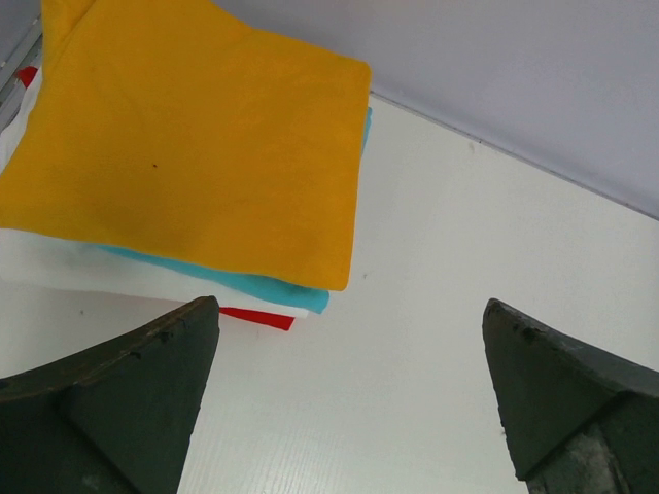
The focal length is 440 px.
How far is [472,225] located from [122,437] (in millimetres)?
439

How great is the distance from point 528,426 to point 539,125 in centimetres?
46.1

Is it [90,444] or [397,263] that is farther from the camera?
[397,263]

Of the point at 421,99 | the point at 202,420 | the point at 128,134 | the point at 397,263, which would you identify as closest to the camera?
the point at 128,134

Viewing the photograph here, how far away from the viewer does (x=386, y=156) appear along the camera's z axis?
0.475m

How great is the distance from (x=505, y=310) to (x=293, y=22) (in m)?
0.417

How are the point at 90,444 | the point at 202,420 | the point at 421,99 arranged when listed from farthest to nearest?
1. the point at 421,99
2. the point at 202,420
3. the point at 90,444

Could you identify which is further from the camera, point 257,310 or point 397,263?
point 397,263

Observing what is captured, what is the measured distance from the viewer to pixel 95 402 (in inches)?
3.24

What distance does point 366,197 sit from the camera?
45.4 cm

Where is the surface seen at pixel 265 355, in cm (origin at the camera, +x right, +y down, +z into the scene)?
(-5.4, 9.3, 38.0)

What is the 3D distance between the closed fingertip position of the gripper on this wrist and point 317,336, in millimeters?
255

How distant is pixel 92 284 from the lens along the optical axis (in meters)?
0.324

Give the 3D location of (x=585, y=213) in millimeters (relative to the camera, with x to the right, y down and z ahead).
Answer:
(315, -41, 526)

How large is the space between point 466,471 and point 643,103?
0.395m

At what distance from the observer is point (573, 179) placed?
55.2 centimetres

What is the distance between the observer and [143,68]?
321 millimetres

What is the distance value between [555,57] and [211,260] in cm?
36.0

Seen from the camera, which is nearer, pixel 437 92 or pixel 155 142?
pixel 155 142

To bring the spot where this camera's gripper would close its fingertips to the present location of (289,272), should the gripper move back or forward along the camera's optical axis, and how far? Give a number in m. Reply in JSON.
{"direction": "forward", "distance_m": 0.165}

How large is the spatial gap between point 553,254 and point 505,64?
0.218 m

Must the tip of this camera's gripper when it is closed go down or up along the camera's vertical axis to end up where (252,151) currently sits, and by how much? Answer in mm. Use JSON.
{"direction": "up", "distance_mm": 91}

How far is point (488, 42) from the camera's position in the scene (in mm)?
409

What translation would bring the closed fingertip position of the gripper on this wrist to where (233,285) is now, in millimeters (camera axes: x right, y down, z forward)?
(-76, 8, 179)

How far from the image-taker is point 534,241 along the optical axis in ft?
1.616

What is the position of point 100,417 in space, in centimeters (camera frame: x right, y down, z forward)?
(-4.3, 3.2, 8.4)

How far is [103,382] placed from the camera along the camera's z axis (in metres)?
0.085
